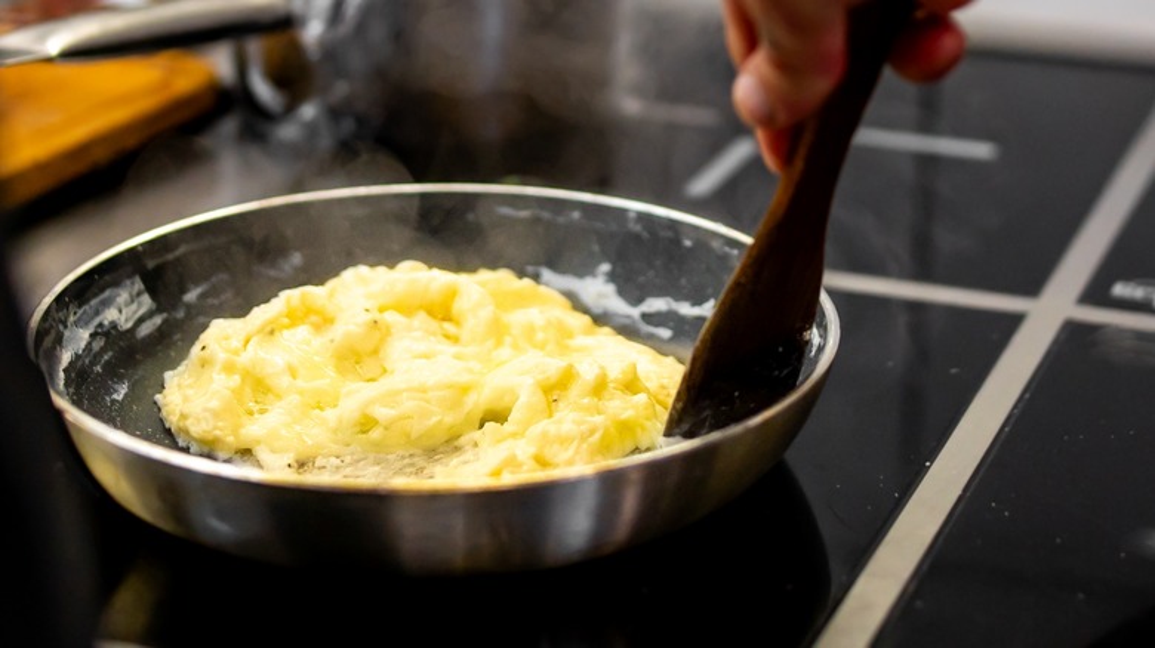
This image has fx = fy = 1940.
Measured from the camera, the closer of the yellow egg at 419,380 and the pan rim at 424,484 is the pan rim.
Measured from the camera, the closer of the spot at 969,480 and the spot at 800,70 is the spot at 800,70.
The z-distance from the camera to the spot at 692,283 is 27.0 in.
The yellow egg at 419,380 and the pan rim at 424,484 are 3.7 in apart.
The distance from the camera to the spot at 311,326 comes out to 24.9 in.
